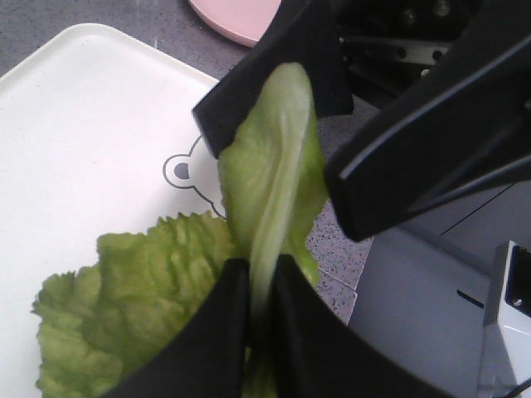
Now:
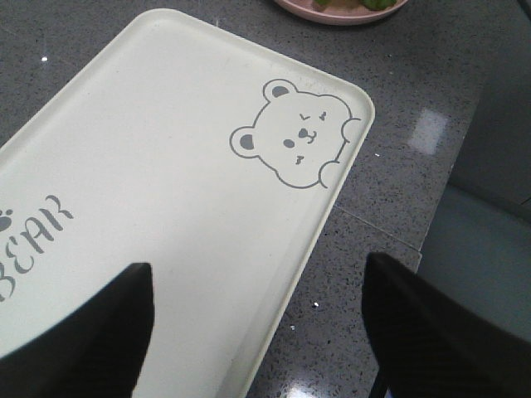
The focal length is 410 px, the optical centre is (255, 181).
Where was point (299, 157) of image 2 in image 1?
hidden
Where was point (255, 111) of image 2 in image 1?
[192, 139]
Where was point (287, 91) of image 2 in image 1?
hidden
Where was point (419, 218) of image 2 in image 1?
[355, 256]
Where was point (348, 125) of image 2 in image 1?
hidden
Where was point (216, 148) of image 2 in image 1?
[148, 176]
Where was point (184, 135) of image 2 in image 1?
[111, 161]
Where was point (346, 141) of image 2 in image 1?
hidden
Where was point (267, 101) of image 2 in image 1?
hidden
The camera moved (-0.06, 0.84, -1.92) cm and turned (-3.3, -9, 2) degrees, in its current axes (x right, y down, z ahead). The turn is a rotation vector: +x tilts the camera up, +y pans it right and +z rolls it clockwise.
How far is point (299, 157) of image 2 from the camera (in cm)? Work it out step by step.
In image 1: hidden, so can't triangulate
Estimated depth ≈ 37.1 cm
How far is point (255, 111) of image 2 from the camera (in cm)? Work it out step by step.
In image 1: (192, 139)
Lens distortion: small
Corrected for the turn = (192, 139) rotated by (3.3, 9, -2) degrees = (255, 117)
Disparity in y = 117 - 111 = 6 px, too small to triangulate
Estimated depth ≈ 39.4 cm
